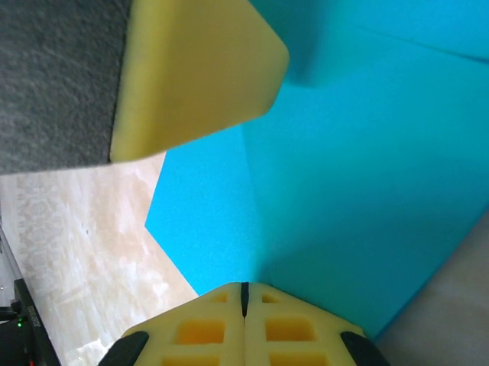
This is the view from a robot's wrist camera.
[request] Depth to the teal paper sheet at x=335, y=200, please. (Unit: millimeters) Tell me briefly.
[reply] Roughly 73 millimeters.
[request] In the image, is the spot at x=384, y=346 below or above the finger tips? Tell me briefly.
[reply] The spot at x=384, y=346 appears below the finger tips in the image.
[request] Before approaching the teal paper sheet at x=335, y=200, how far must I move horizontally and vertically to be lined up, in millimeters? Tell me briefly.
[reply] That's 21 millimeters to the right and 38 millimeters up.
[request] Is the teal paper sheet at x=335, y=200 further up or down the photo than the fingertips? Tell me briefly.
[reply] The teal paper sheet at x=335, y=200 is further up in the photo.
